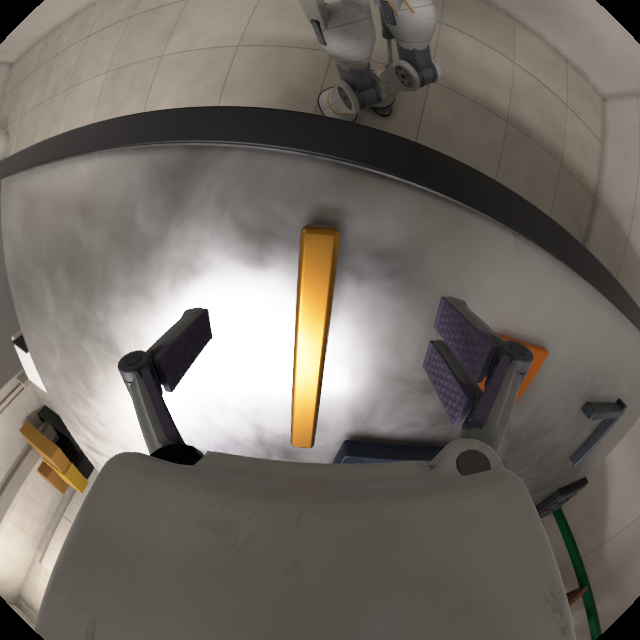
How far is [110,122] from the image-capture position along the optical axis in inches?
3.79

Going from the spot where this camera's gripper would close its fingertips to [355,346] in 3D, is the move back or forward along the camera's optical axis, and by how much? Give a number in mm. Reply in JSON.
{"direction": "forward", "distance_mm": 55}

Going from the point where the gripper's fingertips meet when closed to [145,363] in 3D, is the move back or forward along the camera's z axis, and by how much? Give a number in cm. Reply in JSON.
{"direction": "back", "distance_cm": 5.1}

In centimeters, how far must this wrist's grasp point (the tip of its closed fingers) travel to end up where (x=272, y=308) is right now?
5.6

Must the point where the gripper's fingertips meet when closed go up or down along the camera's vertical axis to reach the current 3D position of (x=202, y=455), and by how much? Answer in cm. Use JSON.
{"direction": "down", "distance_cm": 2.7}

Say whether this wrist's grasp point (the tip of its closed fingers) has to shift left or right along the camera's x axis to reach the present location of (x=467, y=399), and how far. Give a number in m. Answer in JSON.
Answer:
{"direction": "right", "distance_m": 0.060}

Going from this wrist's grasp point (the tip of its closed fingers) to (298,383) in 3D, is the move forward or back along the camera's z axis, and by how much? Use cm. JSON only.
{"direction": "forward", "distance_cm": 4.6}

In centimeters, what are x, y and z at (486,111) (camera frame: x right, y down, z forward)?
(71.0, -88.9, 65.6)

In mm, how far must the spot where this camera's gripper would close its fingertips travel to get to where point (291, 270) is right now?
51

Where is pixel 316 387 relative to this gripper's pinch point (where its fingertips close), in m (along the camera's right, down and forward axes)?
(-0.003, 0.044, 0.048)

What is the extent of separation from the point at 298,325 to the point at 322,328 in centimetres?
1.5

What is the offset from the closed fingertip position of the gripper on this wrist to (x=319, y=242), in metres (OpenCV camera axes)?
(-0.001, -0.046, 0.002)

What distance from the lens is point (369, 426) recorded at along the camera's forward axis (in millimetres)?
226

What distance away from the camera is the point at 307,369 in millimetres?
171

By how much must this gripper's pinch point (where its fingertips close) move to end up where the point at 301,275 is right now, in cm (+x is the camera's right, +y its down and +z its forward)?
(-1.1, -3.0, 1.1)

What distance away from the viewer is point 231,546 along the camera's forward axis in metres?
0.023

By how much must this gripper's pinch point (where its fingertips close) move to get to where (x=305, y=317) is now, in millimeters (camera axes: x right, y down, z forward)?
(-9, -6, 23)

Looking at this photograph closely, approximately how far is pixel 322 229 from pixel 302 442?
0.178 metres

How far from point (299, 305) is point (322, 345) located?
31mm

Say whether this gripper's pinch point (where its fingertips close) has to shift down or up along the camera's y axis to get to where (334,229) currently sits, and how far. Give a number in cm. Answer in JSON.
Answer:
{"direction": "up", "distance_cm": 5.3}
